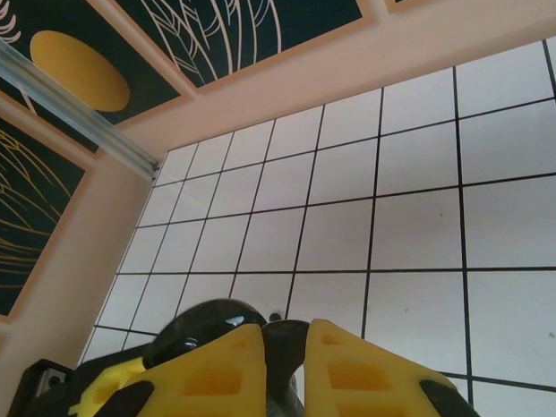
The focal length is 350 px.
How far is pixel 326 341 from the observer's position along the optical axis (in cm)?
7.9

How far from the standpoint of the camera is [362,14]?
1.529 feet

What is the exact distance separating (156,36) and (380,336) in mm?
536

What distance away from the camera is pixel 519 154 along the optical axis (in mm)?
379

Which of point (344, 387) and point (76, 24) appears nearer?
point (344, 387)

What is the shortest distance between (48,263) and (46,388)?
0.597m

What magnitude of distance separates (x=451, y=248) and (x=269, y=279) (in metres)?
0.227

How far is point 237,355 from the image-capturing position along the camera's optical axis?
73 mm

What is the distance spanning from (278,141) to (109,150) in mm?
416

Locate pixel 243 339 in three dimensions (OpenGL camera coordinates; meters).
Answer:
(-0.008, -0.030, -0.081)

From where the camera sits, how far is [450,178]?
1.340ft

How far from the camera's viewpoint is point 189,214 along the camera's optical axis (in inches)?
25.65

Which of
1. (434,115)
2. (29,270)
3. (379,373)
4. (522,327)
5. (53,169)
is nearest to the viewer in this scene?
(379,373)

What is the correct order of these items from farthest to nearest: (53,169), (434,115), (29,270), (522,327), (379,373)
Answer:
(53,169)
(29,270)
(434,115)
(522,327)
(379,373)

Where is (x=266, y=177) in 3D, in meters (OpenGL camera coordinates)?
(-0.019, 0.051, -0.586)

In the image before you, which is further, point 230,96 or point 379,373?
point 230,96

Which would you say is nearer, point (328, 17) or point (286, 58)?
point (328, 17)

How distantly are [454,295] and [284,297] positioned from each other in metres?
0.198

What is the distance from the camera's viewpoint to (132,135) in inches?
31.27

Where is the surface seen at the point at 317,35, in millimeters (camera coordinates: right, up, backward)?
(56, 246, -504)

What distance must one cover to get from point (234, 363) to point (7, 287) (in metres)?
0.709

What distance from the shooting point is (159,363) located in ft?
0.393

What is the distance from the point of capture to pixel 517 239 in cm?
33.9
